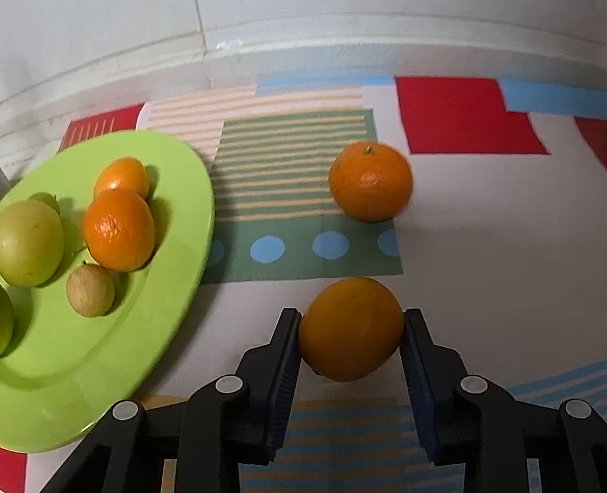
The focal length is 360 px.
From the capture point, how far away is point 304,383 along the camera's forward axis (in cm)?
13.1

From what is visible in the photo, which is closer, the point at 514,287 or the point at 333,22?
the point at 514,287

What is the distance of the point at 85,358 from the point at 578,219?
0.270 meters

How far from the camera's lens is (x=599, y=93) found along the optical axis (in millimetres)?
218

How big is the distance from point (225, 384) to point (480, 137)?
0.705 ft

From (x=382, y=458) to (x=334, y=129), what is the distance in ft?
0.631

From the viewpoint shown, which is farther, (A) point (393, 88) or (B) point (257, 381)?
(A) point (393, 88)

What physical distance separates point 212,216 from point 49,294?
0.113 m

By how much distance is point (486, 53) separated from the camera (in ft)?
0.733

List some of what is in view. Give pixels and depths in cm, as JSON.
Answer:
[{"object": "patterned cloth", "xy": [469, 206], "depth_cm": 17.6}, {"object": "lime-green plate", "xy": [66, 391], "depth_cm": 12.4}, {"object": "orange", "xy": [350, 329], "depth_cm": 9.9}]

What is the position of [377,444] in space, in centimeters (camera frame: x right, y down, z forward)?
(2.5, 7.3, 11.3)

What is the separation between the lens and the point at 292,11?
0.743 ft

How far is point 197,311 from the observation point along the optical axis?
0.513 feet

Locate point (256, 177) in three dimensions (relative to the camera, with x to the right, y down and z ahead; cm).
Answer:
(-2.8, -4.0, 20.6)

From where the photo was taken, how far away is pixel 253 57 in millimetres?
244

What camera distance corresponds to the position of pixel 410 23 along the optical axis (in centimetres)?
22.6

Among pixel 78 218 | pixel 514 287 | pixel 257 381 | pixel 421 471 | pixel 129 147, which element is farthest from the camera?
pixel 129 147

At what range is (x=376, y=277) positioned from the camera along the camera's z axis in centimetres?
15.7
